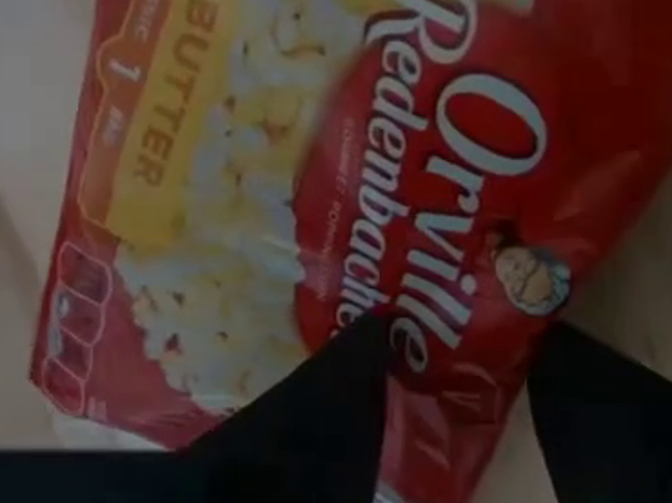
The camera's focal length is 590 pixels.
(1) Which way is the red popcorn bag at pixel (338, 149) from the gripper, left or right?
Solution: The lateral correction needed for the red popcorn bag at pixel (338, 149) is to the left.
